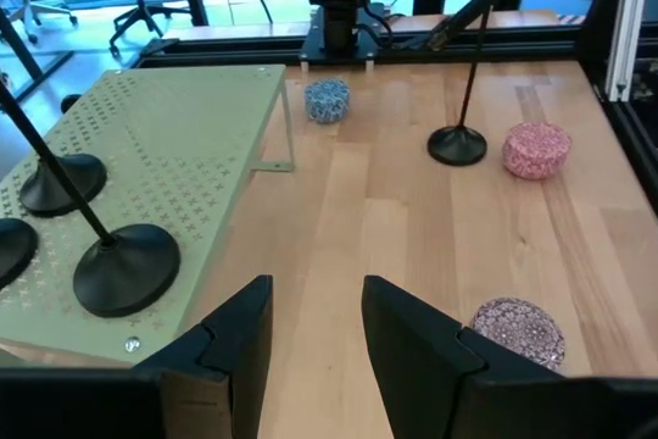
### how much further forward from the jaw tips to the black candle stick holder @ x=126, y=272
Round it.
Around 12 centimeters forward.

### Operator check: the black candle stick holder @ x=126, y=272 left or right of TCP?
My answer: left.

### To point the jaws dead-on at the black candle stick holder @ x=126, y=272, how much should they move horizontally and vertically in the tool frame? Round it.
You'd move 10 centimeters left and 5 centimeters down.

